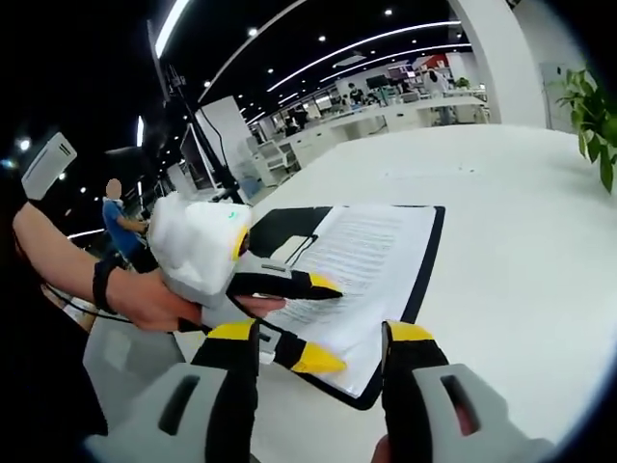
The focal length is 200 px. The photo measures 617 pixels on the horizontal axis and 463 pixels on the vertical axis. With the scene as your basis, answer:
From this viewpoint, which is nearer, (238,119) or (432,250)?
(432,250)

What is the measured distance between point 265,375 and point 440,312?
0.678 ft

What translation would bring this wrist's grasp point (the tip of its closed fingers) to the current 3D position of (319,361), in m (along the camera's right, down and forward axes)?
(-0.001, 0.042, 0.022)

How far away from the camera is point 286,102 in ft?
15.31

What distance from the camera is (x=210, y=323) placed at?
13.4 centimetres

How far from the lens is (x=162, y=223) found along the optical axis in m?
0.10

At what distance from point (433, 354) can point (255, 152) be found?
3883mm

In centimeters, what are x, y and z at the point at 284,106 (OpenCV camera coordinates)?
(-86.0, -354.1, 470.3)

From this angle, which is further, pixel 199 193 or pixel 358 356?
pixel 199 193

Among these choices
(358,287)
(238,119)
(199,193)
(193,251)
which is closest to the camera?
(193,251)

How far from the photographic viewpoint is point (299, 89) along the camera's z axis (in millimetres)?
4531

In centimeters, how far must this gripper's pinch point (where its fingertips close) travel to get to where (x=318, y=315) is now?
10.6

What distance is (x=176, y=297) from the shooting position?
134mm

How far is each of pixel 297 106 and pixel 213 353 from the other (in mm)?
5919

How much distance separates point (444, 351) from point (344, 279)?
15.5 centimetres

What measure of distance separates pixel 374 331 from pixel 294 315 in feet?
0.34

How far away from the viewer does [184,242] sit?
0.11 metres

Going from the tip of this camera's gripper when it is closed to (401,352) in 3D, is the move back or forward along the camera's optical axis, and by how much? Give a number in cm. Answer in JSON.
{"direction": "back", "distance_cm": 5.3}

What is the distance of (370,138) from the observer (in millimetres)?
959

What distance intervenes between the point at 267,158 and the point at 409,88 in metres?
3.25

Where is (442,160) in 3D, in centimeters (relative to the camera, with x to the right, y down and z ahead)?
(33.7, -20.4, 44.5)

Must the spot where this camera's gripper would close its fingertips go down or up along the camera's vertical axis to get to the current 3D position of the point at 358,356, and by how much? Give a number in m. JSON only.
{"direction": "down", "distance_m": 0.050}

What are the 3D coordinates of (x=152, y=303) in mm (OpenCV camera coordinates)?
(-144, 59, 129)

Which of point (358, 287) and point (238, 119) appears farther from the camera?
point (238, 119)

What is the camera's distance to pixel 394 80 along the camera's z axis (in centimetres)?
345.4

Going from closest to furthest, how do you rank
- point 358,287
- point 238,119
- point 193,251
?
point 193,251
point 358,287
point 238,119

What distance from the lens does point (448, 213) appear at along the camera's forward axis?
28.3cm
